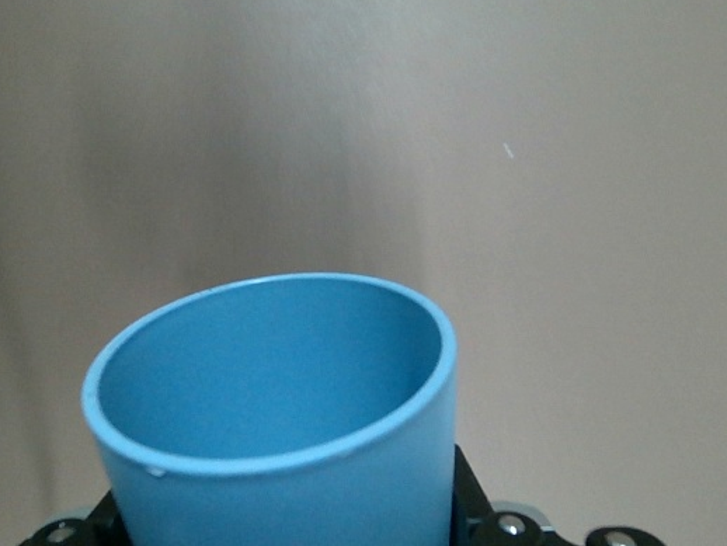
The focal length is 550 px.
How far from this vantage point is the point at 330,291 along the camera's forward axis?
0.158 meters

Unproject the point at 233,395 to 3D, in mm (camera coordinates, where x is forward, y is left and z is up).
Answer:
(156, 38, -35)

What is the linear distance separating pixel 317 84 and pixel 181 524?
8.09 inches

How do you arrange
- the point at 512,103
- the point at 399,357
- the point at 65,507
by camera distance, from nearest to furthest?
the point at 399,357 → the point at 65,507 → the point at 512,103

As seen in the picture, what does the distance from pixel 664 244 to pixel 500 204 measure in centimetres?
7.9

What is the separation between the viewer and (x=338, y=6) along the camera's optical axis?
0.255 m

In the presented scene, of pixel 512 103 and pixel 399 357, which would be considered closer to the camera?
pixel 399 357

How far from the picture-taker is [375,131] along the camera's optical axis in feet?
0.825

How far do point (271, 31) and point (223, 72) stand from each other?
3.0 cm

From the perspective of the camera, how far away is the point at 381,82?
25.3cm

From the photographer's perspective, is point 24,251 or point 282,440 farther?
point 24,251

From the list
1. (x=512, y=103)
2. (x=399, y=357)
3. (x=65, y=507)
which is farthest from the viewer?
(x=512, y=103)

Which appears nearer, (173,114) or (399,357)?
(399,357)

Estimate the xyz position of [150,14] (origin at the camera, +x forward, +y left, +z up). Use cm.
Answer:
(24.9, 9.9, 12.1)

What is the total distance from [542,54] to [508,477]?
199 mm

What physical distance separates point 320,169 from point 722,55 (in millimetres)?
196

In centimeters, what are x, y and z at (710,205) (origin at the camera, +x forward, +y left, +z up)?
(26.1, -16.3, 3.2)

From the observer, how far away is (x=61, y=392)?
0.235 metres

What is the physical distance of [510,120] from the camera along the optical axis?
0.258m

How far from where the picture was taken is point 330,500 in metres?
0.094

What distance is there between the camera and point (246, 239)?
0.801 feet

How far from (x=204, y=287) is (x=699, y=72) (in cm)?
25.5

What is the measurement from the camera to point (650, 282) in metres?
0.256
